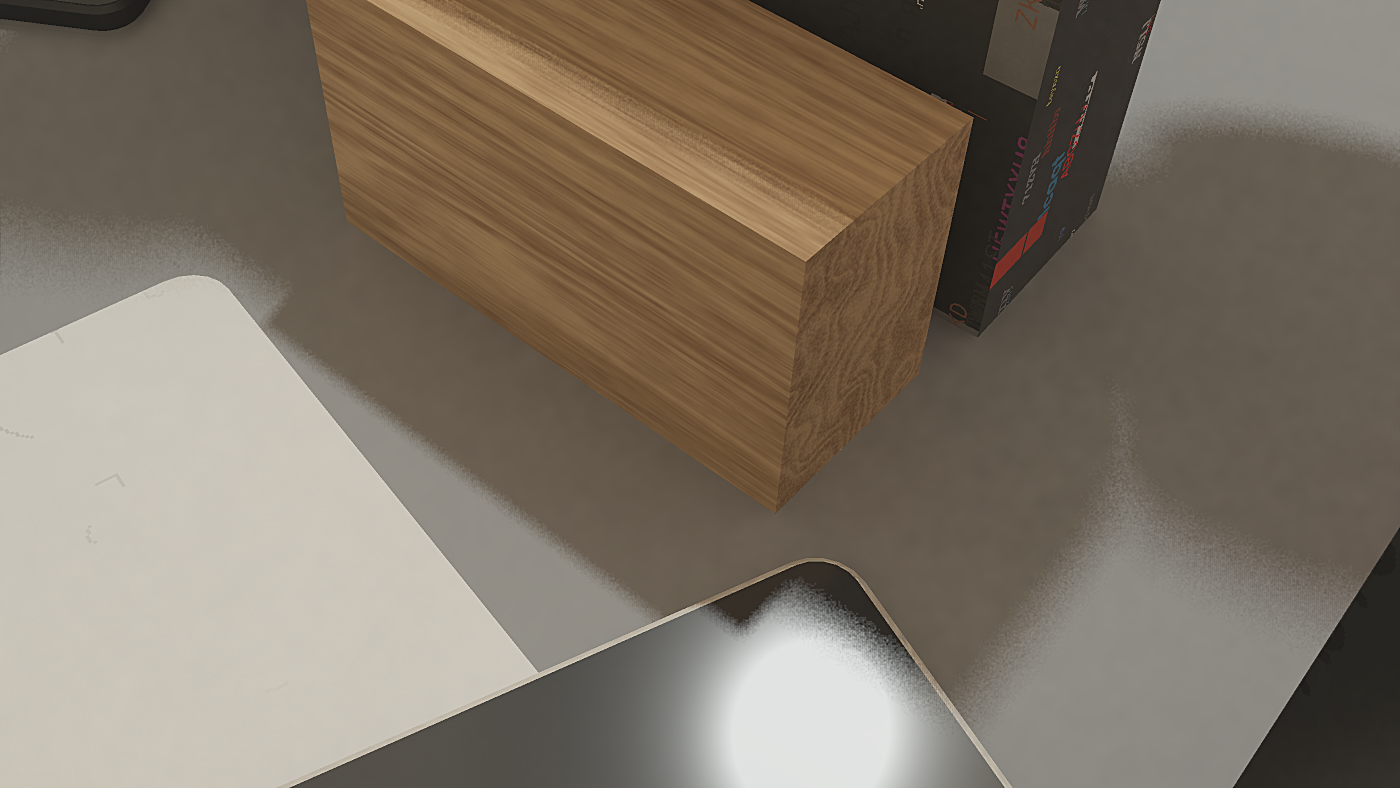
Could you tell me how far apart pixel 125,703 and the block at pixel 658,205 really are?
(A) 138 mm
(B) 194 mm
(A)
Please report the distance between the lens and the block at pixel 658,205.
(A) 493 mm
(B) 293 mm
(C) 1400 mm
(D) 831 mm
(B)
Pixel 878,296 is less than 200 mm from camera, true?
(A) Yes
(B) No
(B)
